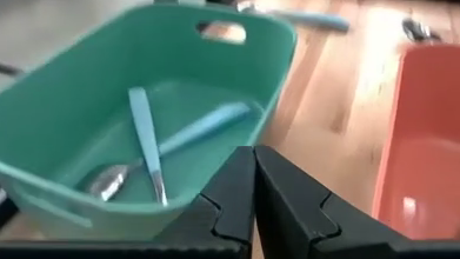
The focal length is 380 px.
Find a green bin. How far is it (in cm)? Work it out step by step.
Location: (47, 133)
Endpoints: (24, 211), (240, 13)
Size in the image = sqrt((240 - 24)^2 + (211 - 13)^2) = 293 px
Actual size ≈ 21.0 cm
Distance from the camera = focal length * actual size / size in the image = 380 * 21.0 / 293 = 27.2 cm
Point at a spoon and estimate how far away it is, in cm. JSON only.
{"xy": [107, 183], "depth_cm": 25.6}
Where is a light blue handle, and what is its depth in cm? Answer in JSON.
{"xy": [227, 113], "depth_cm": 30.9}
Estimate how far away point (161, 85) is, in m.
0.35
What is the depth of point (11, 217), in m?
0.24
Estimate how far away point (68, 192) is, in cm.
16.2
